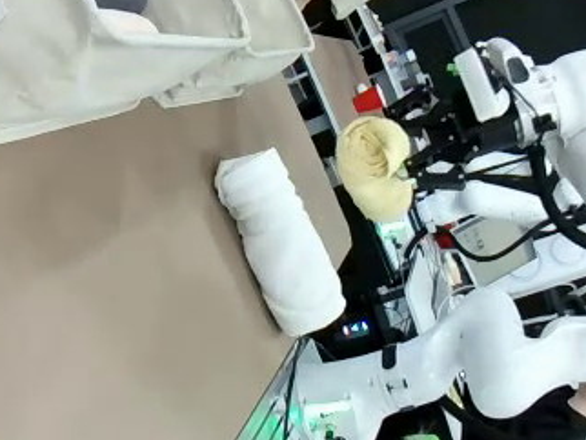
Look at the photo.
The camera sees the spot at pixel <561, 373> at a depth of 0.927 m.
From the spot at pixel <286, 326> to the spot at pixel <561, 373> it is 0.470 m.
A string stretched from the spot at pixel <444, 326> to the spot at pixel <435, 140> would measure 0.412 m.
